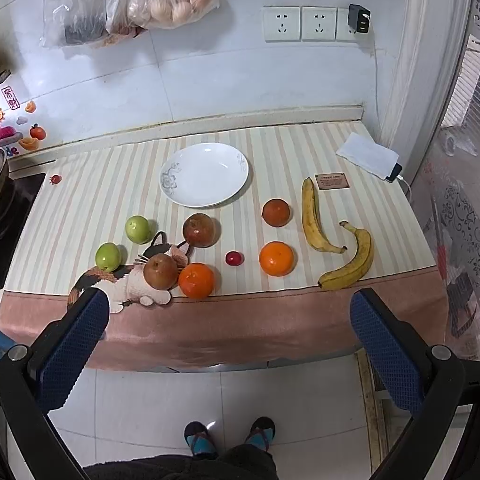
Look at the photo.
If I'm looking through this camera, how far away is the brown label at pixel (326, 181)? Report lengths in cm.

65.0 cm

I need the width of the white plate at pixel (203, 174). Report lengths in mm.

211 mm

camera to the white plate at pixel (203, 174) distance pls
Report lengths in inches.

27.5 in

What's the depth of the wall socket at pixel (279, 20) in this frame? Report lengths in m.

0.567 m

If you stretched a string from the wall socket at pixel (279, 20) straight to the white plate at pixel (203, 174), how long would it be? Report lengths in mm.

418 mm

